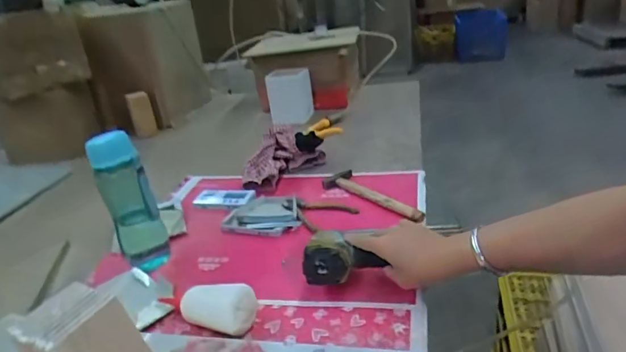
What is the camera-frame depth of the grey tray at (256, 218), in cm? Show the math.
Edge pixels: (221, 223), (301, 221)
Physical span across the line of sight ≈ 15.5 cm
Span in pixels = sqrt((301 - 221)^2 + (223 - 221)^2) = 80 px
Focal length ≈ 440 px
Depth = focal length * physical span / span in pixels = 440 * 15.5 / 80 = 85.2 cm
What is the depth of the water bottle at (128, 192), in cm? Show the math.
Edge pixels: (104, 132), (155, 270)
Physical span across the line of sight ≈ 24.2 cm
Span in pixels = sqrt((155 - 104)^2 + (270 - 132)^2) = 147 px
Depth = focal length * physical span / span in pixels = 440 * 24.2 / 147 = 72.4 cm
